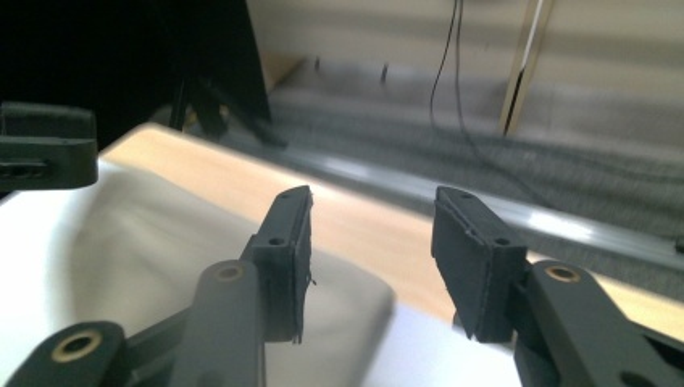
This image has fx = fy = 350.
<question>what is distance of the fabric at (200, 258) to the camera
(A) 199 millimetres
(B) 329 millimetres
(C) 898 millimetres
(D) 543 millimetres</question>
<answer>B</answer>
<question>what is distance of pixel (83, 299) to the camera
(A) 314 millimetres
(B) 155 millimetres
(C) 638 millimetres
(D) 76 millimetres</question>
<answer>A</answer>
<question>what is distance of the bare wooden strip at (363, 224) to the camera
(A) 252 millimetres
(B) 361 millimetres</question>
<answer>B</answer>
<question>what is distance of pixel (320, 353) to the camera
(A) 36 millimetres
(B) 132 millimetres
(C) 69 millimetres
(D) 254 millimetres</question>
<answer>D</answer>
